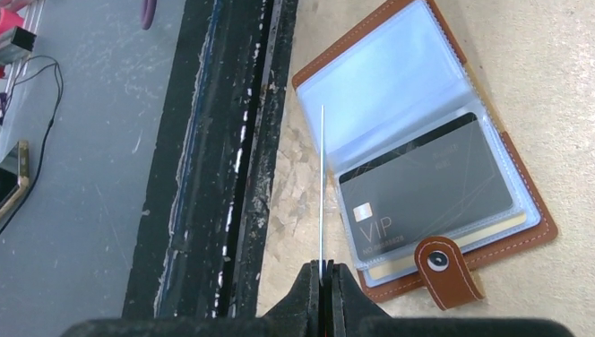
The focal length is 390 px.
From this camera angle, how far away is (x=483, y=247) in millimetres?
179

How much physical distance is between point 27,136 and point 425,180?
58.8 centimetres

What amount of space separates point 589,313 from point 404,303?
8.5 cm

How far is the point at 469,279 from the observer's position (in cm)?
16.4

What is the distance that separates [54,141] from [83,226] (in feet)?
0.530

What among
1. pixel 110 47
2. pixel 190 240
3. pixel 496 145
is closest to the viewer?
pixel 496 145

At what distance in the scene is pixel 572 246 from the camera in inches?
6.34

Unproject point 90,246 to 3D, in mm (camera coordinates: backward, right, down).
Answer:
(-404, -206, 79)

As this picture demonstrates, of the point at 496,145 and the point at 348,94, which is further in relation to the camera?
the point at 348,94

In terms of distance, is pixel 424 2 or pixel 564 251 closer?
pixel 564 251

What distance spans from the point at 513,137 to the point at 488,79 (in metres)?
0.036

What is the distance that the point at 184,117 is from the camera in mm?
358

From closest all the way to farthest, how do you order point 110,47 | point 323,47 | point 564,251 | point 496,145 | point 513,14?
point 564,251, point 496,145, point 513,14, point 323,47, point 110,47

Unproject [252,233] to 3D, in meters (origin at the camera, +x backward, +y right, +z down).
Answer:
(-0.286, -0.032, 0.048)

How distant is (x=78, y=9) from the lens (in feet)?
1.906

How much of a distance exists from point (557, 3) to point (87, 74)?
50.5 cm

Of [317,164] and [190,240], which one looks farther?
[190,240]

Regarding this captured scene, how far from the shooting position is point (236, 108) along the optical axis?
324 millimetres

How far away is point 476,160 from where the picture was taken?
18.6cm

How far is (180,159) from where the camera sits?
345 mm

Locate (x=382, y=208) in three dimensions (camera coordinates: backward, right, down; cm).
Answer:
(-21.1, 4.7, 2.2)

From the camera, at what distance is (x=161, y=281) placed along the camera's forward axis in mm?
323

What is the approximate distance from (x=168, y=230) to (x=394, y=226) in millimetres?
206
